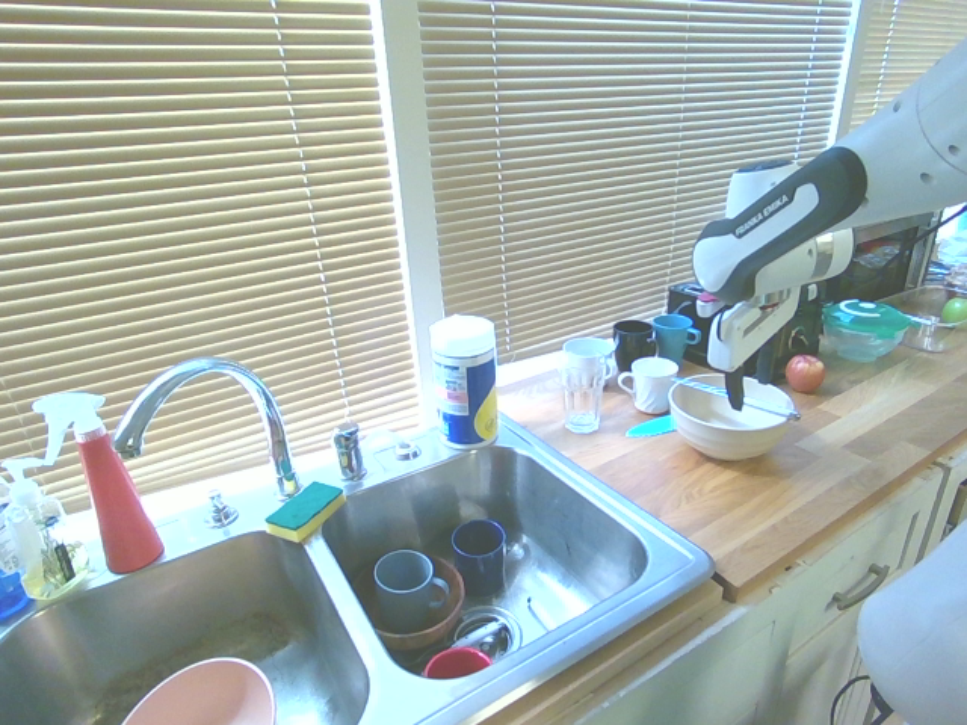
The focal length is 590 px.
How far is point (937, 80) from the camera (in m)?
0.424
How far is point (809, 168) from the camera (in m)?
0.514
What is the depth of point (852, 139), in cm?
48.7
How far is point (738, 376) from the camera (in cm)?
82.2
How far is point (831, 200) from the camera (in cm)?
49.8
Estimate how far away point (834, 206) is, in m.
0.498
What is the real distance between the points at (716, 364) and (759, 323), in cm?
8.9
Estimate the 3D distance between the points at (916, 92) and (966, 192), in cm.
8.5
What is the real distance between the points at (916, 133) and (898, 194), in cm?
4.7
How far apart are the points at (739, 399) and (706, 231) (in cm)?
29.6
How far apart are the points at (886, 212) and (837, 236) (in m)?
0.162
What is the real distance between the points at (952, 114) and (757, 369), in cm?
53.9
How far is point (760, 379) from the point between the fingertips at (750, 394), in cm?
3.9
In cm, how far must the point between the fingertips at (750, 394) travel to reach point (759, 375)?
4.1
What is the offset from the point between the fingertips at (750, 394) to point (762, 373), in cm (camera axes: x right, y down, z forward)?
2.4, -3.2, 1.3
